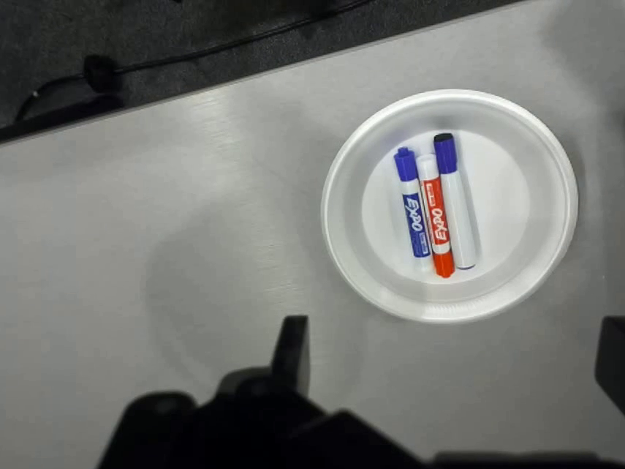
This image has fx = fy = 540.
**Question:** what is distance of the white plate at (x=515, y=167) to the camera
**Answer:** The white plate at (x=515, y=167) appears at a camera distance of 47.3 centimeters.

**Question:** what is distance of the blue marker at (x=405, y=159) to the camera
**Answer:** The blue marker at (x=405, y=159) appears at a camera distance of 46.2 centimeters.

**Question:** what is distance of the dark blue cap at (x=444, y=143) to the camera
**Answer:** The dark blue cap at (x=444, y=143) appears at a camera distance of 45.2 centimeters.

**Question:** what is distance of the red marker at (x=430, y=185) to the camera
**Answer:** The red marker at (x=430, y=185) appears at a camera distance of 47.0 centimeters.

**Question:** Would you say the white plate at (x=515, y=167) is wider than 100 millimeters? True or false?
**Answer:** True

